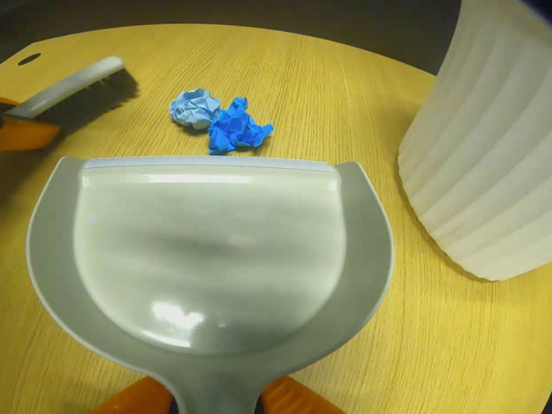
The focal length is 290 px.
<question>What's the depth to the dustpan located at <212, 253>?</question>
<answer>Measured from the camera, the dustpan located at <212, 253> is 16.3 centimeters away.</answer>
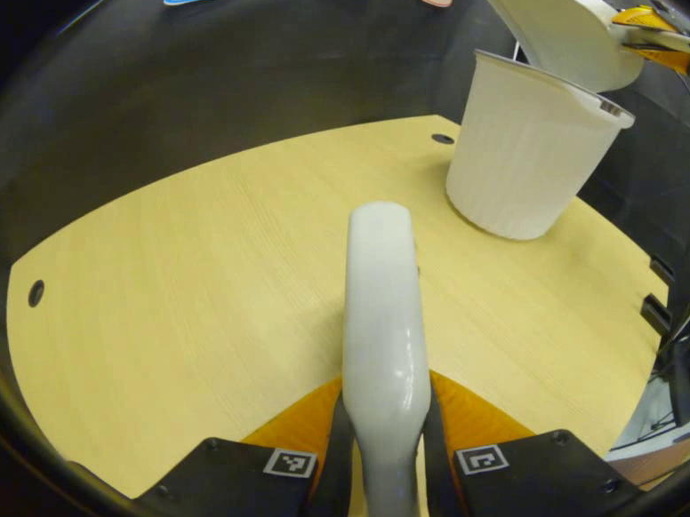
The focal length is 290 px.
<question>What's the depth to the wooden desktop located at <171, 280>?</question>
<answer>Measured from the camera, the wooden desktop located at <171, 280> is 31.1 centimeters away.</answer>
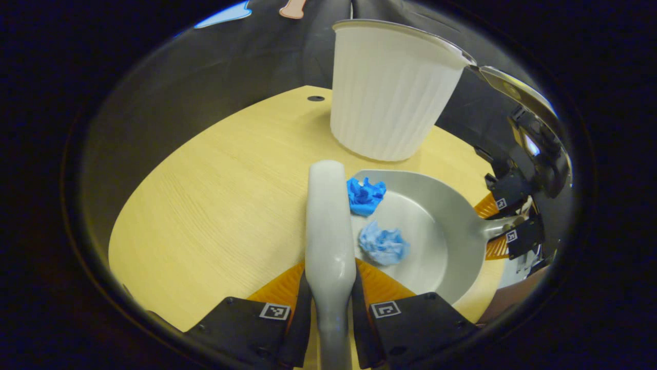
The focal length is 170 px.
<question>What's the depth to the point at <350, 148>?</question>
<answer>Measured from the camera, the point at <350, 148> is 29.6 centimeters away.</answer>
